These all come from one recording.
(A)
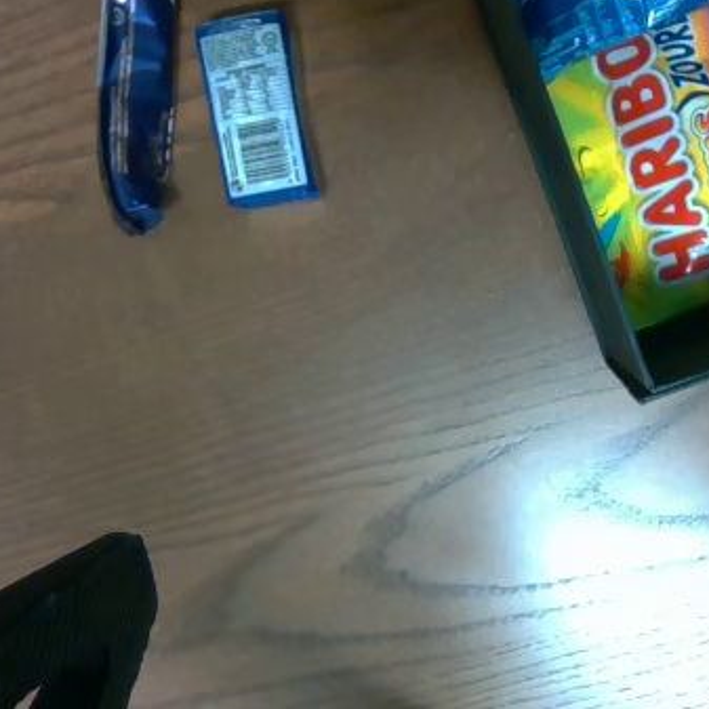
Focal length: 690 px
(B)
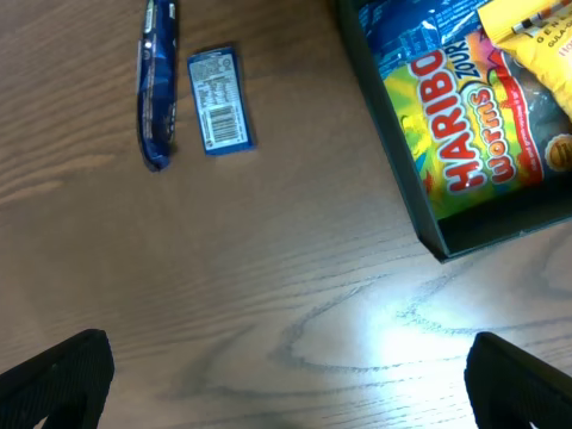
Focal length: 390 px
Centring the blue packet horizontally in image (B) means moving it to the right.
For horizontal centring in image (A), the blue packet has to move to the right.
